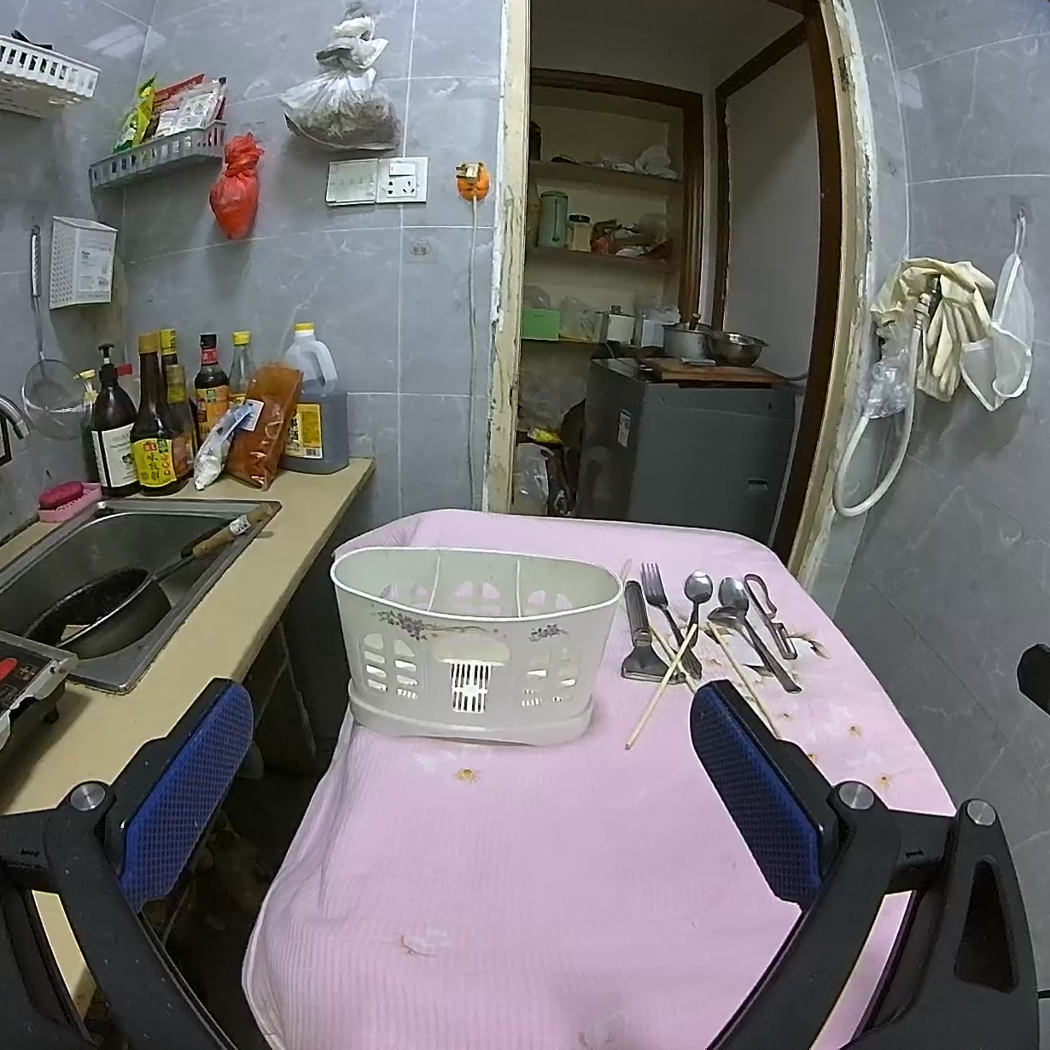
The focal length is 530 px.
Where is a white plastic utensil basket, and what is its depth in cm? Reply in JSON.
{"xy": [463, 643], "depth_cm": 32.2}
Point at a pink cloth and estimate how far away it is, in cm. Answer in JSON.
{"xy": [576, 894], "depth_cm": 24.9}
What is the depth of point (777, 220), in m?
1.228
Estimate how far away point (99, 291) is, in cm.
66.9
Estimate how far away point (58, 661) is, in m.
0.305
